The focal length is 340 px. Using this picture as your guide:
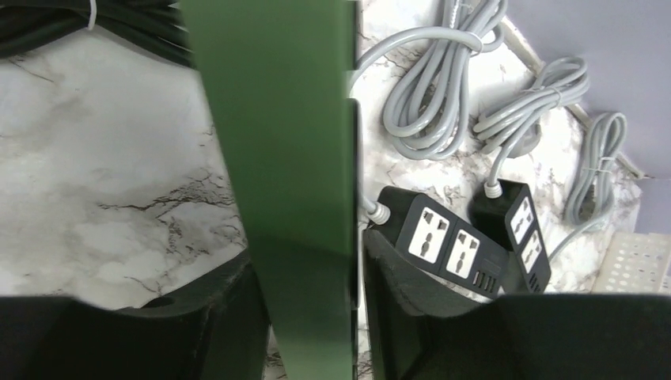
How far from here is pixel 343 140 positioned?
0.230 feet

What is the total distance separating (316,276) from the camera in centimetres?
9.7

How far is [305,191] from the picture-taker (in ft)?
0.255

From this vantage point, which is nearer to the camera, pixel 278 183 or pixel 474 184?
pixel 278 183

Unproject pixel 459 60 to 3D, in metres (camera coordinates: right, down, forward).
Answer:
(0.084, -0.093, 0.238)

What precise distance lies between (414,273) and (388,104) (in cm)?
16.7

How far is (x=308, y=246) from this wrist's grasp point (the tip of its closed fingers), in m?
0.060

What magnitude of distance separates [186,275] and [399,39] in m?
0.175

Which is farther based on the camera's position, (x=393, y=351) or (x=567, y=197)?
(x=567, y=197)

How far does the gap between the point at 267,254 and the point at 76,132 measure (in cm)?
11.3

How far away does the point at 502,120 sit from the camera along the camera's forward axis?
0.289 meters

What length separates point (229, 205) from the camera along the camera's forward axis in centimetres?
18.6

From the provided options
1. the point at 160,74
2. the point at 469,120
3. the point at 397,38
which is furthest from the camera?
the point at 469,120

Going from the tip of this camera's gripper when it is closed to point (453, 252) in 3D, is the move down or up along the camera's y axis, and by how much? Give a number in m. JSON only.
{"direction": "down", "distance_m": 0.027}

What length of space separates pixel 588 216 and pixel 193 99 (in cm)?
50.0

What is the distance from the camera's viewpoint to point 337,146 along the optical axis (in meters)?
0.071

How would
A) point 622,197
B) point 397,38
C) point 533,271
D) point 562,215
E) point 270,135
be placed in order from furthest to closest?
point 622,197
point 562,215
point 533,271
point 397,38
point 270,135

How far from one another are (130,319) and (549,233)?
19.98 inches

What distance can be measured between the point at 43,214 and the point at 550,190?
0.487 metres

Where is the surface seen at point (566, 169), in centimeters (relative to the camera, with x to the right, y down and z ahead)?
(30.6, -3.4, 45.5)

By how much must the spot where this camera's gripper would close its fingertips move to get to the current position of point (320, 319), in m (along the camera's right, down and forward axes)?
(0.001, 0.022, -0.038)

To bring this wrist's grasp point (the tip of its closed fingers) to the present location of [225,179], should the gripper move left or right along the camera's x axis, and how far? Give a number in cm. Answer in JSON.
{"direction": "left", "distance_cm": 5.3}

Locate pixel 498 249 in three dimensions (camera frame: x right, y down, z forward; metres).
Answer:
(0.144, 0.050, 0.307)

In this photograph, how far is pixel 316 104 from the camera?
64 millimetres

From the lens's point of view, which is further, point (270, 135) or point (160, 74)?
point (160, 74)

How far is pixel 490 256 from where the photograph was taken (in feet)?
0.983

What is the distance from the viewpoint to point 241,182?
0.246 feet
